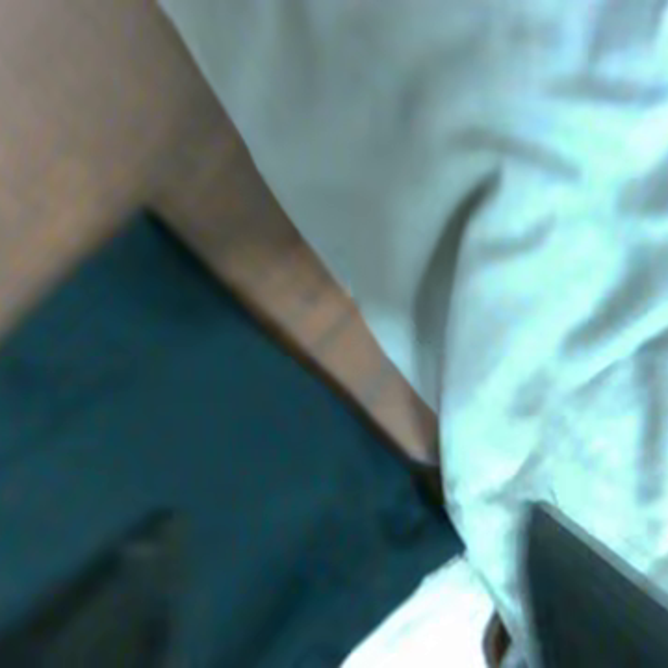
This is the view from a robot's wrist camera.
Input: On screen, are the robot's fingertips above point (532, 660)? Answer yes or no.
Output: Yes.
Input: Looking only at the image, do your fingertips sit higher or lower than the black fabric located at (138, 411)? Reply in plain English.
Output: The fingertips are lower in the image.
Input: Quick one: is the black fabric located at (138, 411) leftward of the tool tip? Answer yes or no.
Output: yes
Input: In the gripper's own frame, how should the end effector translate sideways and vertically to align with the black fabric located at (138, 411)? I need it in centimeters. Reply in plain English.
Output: Aligning the claw with the black fabric located at (138, 411) in the end effector's frame takes 6.0 centimeters to the left and 2.2 centimeters down.
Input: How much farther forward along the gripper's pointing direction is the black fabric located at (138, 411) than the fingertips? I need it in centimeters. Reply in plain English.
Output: The approach-axis offset between the TCP and the black fabric located at (138, 411) is 7.6 centimeters.
